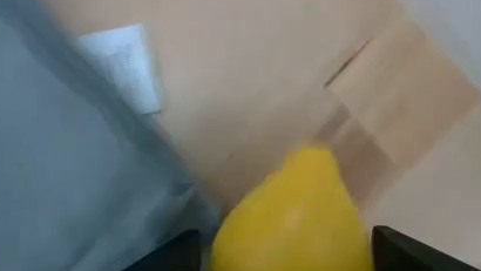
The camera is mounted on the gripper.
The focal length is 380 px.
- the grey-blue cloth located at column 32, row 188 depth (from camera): 10 centimeters
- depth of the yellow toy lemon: 9 centimeters
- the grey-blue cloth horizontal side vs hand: left
